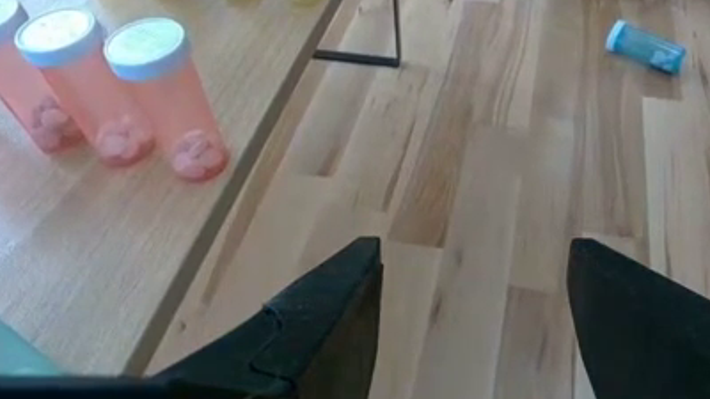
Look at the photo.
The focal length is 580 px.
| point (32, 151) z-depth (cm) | 26.4 |
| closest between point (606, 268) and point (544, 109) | point (606, 268) |
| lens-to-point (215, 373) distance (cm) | 6.2 |
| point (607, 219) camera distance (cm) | 37.2 |
